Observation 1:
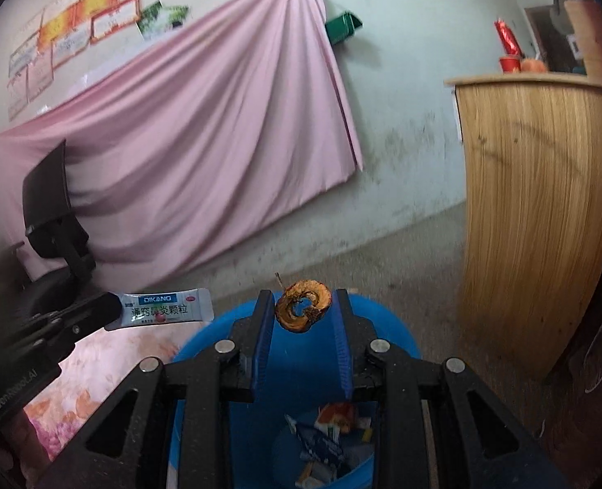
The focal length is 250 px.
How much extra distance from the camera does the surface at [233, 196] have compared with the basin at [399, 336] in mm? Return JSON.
{"estimate_mm": 742}

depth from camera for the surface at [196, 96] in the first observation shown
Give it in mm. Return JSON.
{"estimate_mm": 799}

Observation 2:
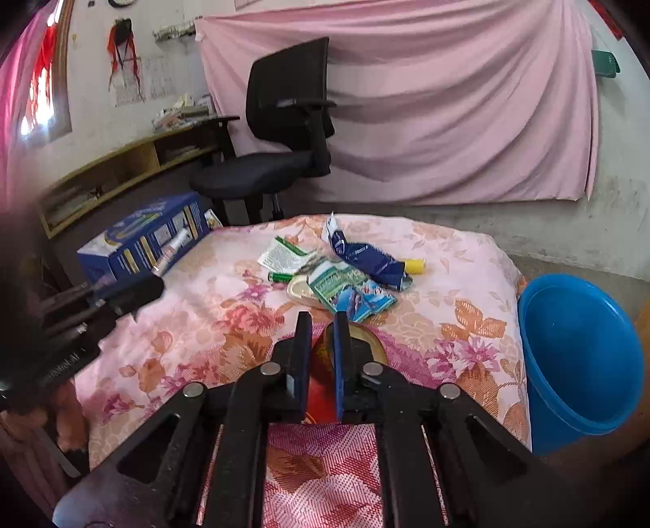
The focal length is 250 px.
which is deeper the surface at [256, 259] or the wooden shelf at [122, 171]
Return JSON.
{"estimate": "wooden shelf at [122, 171]"}

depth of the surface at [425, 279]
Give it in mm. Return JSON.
{"estimate_mm": 257}

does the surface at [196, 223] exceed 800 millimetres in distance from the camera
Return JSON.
{"estimate": false}

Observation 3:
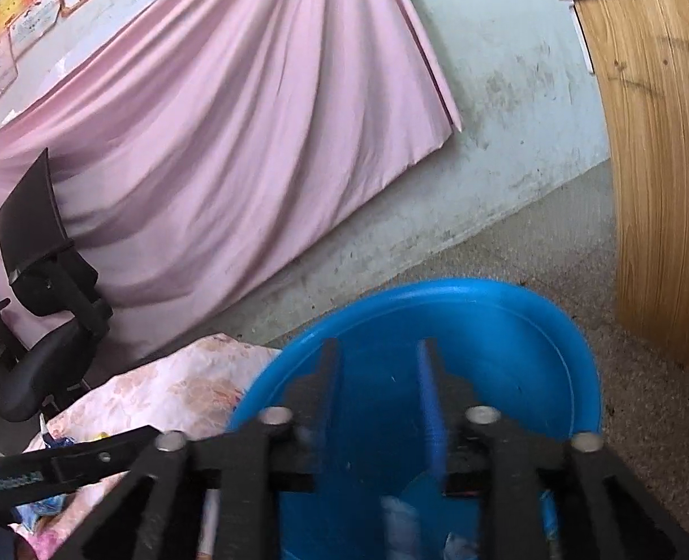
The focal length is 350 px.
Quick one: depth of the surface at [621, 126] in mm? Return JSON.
{"estimate_mm": 390}

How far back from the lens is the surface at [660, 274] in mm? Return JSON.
{"estimate_mm": 447}

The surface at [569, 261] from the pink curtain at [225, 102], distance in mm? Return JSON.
{"estimate_mm": 1127}

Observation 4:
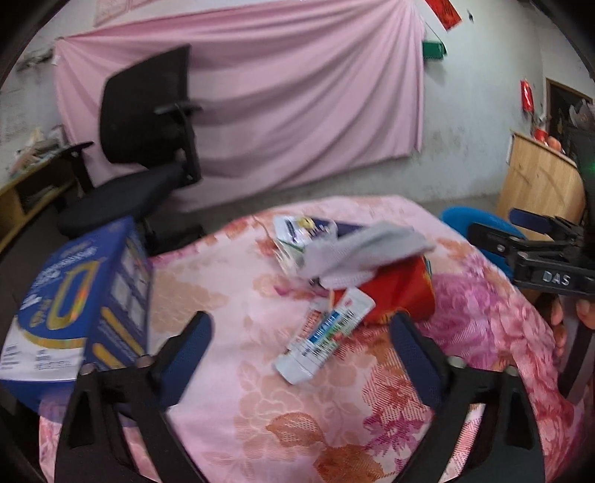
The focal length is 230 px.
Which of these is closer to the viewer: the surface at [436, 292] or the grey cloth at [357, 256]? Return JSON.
{"estimate": "grey cloth at [357, 256]"}

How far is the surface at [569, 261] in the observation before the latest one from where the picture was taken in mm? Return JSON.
{"estimate_mm": 901}

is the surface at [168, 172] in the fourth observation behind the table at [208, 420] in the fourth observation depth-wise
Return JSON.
{"estimate": true}

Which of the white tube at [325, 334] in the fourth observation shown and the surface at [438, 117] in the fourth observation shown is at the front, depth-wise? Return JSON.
{"estimate": "white tube at [325, 334] in the fourth observation shown"}

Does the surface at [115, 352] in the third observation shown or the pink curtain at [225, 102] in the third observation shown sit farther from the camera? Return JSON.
{"estimate": "surface at [115, 352] in the third observation shown"}

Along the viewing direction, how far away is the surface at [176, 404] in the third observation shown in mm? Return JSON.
{"estimate_mm": 257}

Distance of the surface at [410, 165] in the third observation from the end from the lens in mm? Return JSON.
{"estimate_mm": 939}

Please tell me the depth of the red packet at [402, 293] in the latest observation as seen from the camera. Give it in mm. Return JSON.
{"estimate_mm": 149}

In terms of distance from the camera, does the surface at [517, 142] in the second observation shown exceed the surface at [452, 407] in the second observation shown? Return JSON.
{"estimate": true}

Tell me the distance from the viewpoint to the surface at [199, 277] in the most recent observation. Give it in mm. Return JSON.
{"estimate_mm": 218}

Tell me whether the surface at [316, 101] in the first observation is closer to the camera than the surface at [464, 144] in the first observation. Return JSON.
{"estimate": false}

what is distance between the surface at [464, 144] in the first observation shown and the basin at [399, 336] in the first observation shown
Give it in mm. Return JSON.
{"estimate_mm": 483}

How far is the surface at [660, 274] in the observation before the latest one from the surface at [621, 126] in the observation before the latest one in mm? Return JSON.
{"estimate_mm": 287}

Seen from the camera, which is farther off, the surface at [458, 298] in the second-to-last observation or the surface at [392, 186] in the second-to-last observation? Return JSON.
{"estimate": "surface at [392, 186] in the second-to-last observation"}

